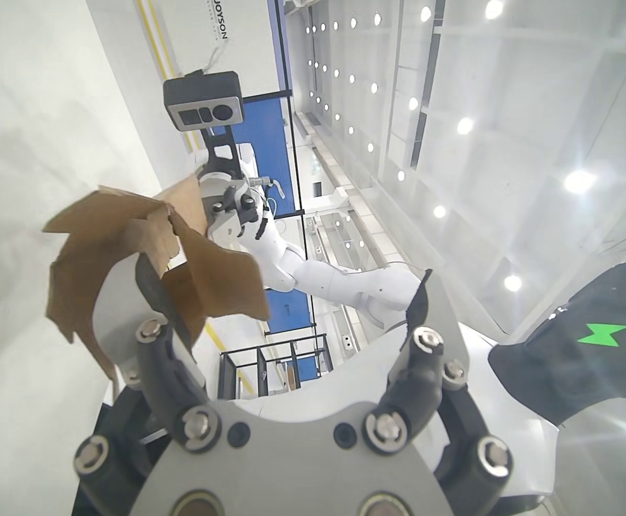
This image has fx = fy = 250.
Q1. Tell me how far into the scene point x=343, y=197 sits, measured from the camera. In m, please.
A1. 6.64 m

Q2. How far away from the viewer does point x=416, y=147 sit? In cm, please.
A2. 527 cm

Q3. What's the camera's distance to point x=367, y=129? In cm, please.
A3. 623 cm

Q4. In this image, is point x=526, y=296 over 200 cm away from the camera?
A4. yes

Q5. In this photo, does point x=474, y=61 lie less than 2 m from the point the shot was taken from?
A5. no

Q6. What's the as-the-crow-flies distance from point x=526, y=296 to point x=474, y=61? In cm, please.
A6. 369 cm

